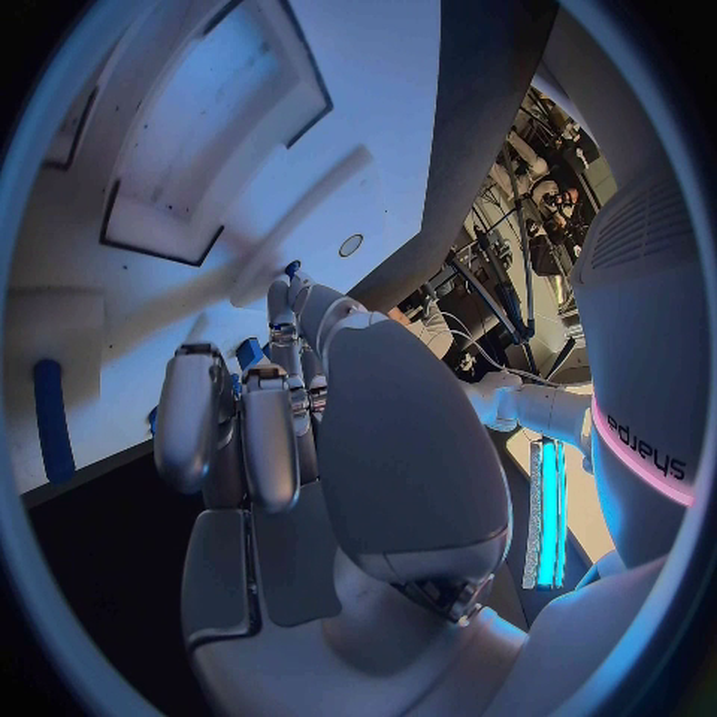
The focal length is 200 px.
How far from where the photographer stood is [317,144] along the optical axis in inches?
2.72

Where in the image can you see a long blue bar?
(54,420)

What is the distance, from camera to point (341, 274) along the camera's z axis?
0.193m

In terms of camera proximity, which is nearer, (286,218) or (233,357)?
(286,218)

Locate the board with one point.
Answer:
(179,135)

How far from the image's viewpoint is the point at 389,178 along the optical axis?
0.116m

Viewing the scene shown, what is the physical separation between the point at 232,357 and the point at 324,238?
0.422 feet

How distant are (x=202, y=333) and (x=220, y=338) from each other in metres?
0.020

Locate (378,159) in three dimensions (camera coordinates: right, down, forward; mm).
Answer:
(15, -94, 96)

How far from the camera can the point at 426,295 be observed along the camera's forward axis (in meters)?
1.324

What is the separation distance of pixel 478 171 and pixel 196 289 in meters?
0.291

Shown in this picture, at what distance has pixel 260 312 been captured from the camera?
0.156 metres

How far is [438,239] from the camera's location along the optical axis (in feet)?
1.034

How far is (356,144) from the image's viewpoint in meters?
0.079

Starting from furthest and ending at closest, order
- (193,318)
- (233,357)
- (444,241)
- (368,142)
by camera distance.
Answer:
(444,241)
(233,357)
(193,318)
(368,142)

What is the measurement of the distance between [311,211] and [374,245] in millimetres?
104

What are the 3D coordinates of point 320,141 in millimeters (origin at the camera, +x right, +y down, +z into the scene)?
(-14, -77, 69)

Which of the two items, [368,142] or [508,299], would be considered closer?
[368,142]

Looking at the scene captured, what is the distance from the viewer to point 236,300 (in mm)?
121
